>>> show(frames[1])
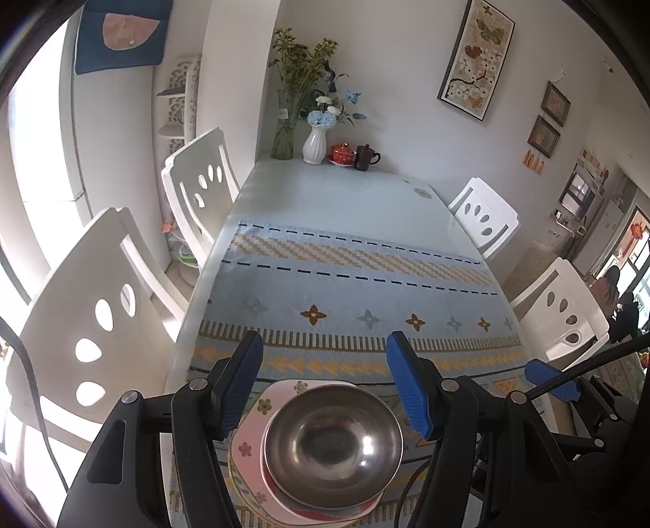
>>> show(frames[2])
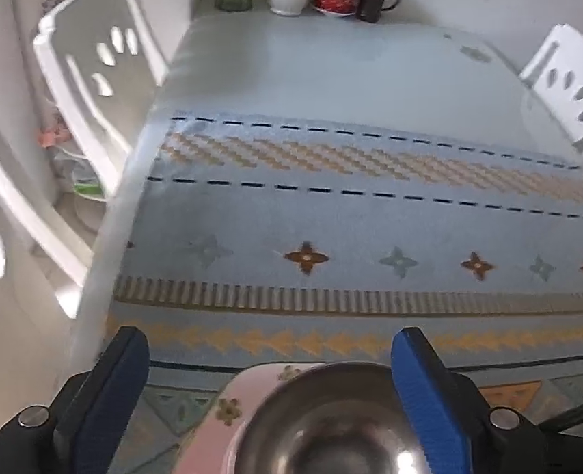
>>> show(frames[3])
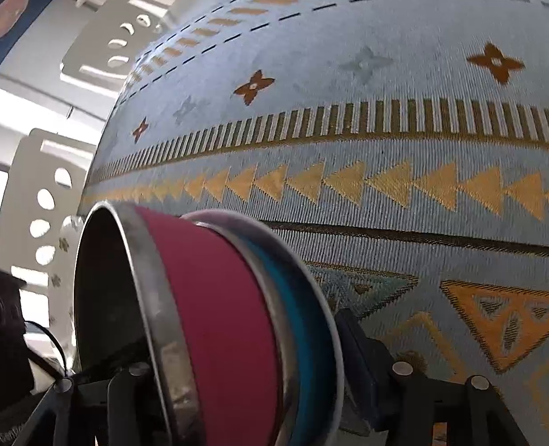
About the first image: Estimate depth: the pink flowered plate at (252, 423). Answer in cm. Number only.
23.7
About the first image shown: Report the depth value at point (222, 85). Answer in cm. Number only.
61.9
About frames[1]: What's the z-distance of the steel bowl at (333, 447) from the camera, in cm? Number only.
19.1
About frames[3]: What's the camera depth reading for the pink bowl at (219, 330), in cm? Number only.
5.8
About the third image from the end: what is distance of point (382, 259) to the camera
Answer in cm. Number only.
57.2
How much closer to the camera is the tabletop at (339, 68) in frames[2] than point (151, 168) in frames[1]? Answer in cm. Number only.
17.7
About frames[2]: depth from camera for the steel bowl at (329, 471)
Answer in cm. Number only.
20.1
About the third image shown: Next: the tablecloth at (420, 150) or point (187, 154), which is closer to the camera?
tablecloth at (420, 150)
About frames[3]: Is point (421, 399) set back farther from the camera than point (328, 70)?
Nope
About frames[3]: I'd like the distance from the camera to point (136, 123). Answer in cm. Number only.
35.1
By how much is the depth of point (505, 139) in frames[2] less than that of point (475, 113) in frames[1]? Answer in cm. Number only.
16.5
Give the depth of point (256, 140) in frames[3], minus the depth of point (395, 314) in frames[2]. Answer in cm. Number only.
-18.9
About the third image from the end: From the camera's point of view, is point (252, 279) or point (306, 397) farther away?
point (252, 279)
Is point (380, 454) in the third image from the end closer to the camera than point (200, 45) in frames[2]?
Yep
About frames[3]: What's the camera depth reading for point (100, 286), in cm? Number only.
11.6
